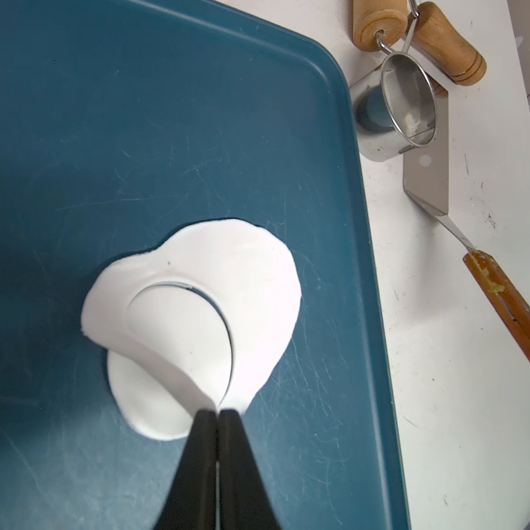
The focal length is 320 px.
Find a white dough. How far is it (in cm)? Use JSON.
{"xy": [162, 332], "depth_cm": 14.8}
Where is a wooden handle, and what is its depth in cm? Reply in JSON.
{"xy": [440, 41], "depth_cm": 29.6}
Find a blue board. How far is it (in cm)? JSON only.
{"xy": [40, 117], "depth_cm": 14.0}
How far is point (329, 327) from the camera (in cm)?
20.4
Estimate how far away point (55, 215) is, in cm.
13.7
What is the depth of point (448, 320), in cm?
28.2
